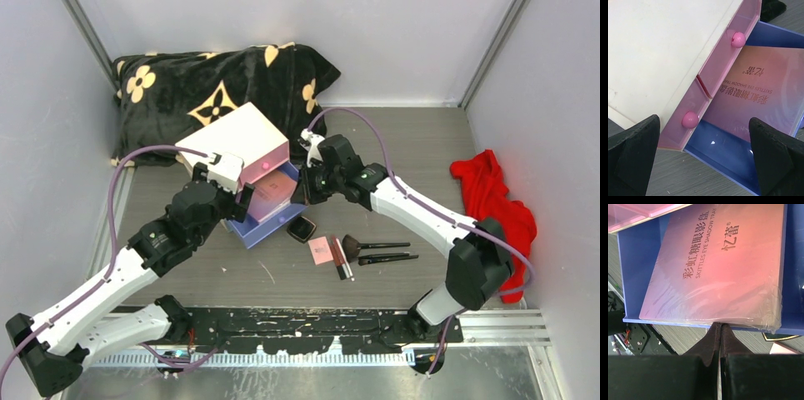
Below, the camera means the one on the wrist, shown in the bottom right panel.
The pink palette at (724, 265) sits 157 mm from the camera.
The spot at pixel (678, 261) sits 194 mm from the camera.
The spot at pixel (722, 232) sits 173 mm from the camera.
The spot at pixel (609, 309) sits 529 mm from the camera.
